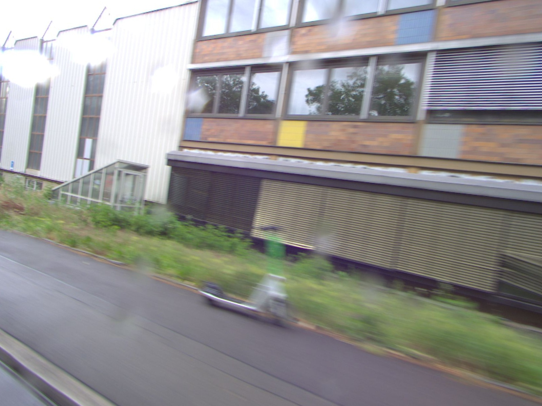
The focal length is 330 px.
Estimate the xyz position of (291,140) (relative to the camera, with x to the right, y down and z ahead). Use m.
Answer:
(0.74, -2.23, 12.44)

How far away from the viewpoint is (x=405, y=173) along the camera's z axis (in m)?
10.1

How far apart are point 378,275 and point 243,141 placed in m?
7.04

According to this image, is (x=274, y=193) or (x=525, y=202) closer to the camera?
(x=525, y=202)

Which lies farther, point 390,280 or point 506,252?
point 390,280

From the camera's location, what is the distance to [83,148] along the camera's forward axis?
63.1 ft

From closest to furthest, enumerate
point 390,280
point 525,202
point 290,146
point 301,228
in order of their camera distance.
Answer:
1. point 525,202
2. point 390,280
3. point 301,228
4. point 290,146

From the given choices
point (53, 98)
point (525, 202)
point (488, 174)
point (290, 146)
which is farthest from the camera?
point (53, 98)

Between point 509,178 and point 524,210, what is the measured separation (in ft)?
3.74

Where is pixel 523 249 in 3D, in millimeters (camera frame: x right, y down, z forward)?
(6252, 1109, 8460)

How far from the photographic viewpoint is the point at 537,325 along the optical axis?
28.3ft

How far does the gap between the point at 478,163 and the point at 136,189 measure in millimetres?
12152

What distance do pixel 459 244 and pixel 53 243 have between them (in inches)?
393

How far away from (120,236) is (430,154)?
29.8 feet

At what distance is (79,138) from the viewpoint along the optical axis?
1942 cm

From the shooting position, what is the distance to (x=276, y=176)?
11956mm

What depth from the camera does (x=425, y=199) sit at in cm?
960

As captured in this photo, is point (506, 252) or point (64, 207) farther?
point (64, 207)

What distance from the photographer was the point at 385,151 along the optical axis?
1075 centimetres

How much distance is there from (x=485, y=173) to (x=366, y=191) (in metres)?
3.19

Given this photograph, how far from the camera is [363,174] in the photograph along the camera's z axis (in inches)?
408

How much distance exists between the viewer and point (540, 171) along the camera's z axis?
881 cm

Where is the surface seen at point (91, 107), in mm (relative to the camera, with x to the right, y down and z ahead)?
(-10341, -5319, 19067)
